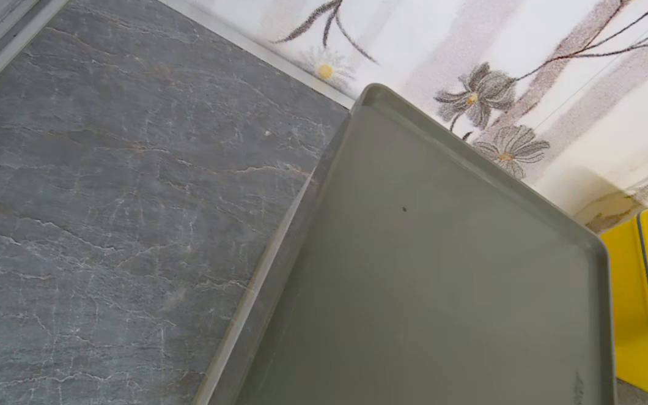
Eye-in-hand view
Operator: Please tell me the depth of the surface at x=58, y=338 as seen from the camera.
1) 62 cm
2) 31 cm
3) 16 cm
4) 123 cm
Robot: 2
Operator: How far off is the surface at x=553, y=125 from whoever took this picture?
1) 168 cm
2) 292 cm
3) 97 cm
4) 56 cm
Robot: 4
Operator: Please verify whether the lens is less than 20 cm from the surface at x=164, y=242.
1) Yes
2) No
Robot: 2
